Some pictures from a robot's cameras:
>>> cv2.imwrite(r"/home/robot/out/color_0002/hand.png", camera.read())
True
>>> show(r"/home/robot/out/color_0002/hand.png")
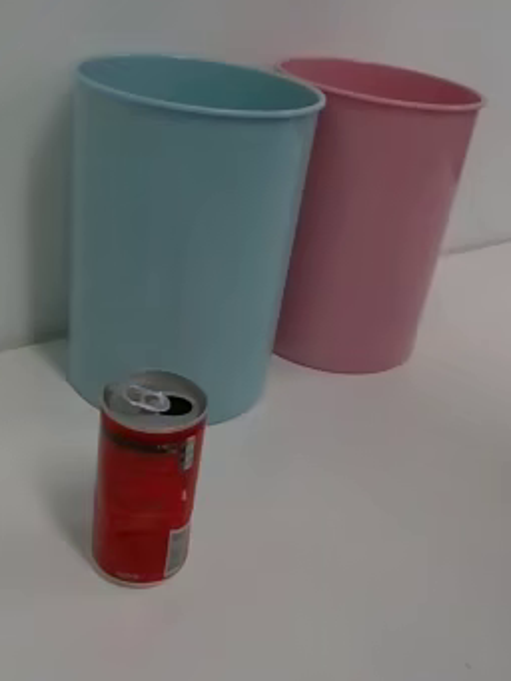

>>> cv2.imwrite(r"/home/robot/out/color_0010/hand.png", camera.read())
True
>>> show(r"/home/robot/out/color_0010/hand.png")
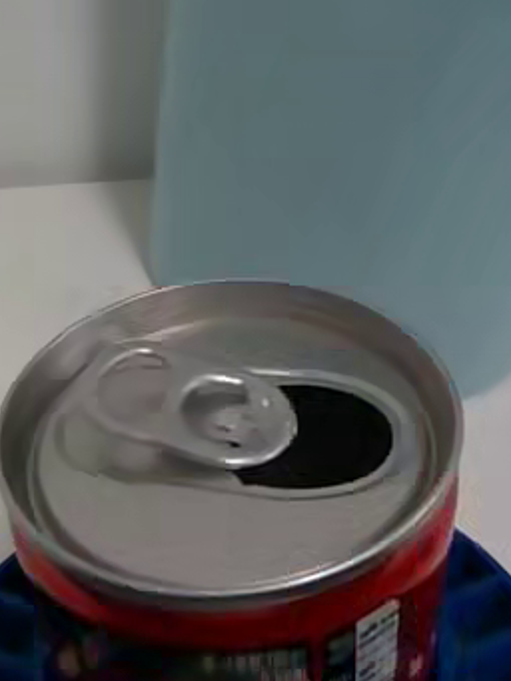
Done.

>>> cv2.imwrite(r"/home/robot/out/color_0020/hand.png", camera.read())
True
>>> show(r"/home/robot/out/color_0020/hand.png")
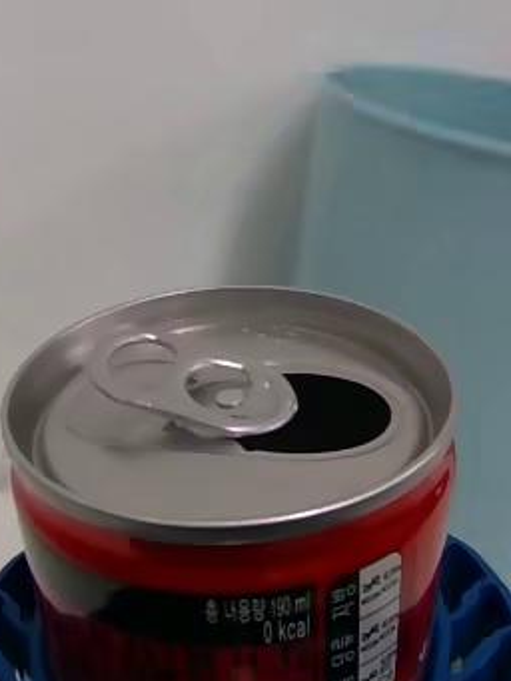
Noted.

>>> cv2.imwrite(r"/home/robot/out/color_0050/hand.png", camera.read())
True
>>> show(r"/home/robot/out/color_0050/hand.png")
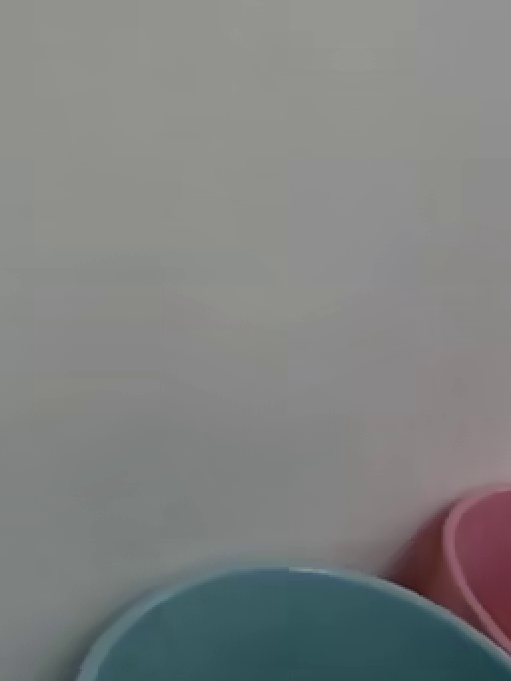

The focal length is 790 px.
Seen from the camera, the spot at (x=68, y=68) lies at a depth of 192 millimeters.
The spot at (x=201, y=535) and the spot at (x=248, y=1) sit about 184 millimeters from each other.
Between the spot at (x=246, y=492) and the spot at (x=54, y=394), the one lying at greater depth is the spot at (x=246, y=492).
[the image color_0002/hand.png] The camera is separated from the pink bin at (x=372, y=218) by 574 millimeters.
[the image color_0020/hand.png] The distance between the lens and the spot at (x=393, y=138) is 266 millimeters.
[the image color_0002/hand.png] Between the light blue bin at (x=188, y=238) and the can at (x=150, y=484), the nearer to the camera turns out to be the can.
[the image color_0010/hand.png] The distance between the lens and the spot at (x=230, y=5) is 196 millimeters.
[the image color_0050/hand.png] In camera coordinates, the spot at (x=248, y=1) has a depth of 212 millimeters.
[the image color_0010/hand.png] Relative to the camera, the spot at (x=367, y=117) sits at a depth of 193 millimeters.
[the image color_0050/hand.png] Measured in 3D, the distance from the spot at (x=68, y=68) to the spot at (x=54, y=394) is 92 millimeters.
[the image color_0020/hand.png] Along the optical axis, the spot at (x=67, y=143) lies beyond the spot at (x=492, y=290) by 61 millimeters.
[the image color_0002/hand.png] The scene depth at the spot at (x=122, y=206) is 473 millimeters.
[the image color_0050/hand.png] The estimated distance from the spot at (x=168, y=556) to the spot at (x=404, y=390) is 114 millimeters.
